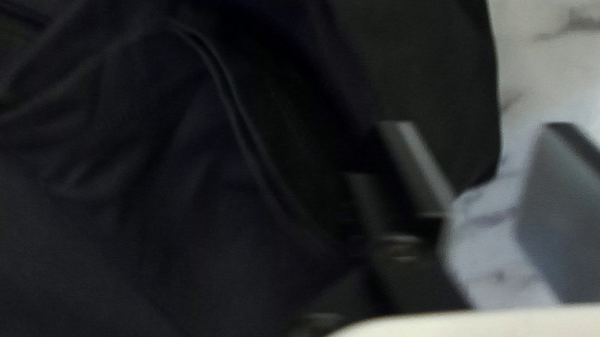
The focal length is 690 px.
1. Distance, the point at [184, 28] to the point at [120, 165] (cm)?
about 5.8 centimeters
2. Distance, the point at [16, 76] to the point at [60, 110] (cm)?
about 2.0 centimeters
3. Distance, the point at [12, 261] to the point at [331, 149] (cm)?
about 12.8 centimeters
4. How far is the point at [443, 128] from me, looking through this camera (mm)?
about 270 millimeters
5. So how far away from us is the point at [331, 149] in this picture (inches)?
about 10.4 inches
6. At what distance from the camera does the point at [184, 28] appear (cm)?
about 23.9 centimeters
